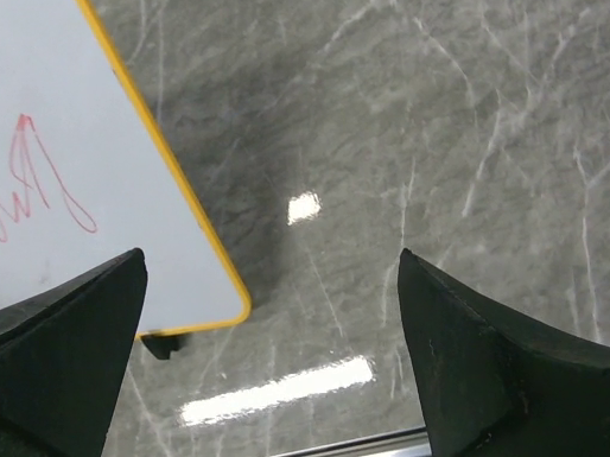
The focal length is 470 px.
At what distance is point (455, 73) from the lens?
1.160 feet

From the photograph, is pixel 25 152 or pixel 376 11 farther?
pixel 376 11

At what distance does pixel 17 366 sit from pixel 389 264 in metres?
0.311

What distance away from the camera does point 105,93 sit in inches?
10.45

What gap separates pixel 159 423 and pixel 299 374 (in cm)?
14.6

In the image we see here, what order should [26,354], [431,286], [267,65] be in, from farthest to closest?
[267,65]
[431,286]
[26,354]

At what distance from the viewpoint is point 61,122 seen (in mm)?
282

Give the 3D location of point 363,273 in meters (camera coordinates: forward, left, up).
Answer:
(0.374, -0.046, -0.035)

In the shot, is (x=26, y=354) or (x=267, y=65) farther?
(x=267, y=65)

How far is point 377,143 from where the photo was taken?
37.0cm

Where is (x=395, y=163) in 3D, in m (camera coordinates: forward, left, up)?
(0.366, -0.071, 0.051)

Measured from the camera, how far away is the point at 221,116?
0.411 metres

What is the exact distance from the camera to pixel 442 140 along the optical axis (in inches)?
14.03

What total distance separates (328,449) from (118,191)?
0.259m

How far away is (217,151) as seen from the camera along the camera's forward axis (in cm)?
41.2

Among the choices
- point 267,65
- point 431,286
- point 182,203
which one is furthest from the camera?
point 267,65

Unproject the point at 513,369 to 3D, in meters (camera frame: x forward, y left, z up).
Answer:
(0.074, -0.032, -0.022)

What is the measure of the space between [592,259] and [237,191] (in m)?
0.274

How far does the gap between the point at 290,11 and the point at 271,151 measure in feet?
0.401

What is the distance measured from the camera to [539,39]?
33.7 cm

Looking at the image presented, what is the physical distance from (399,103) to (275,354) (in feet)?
0.748

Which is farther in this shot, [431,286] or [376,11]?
[376,11]

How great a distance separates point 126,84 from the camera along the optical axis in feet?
0.856
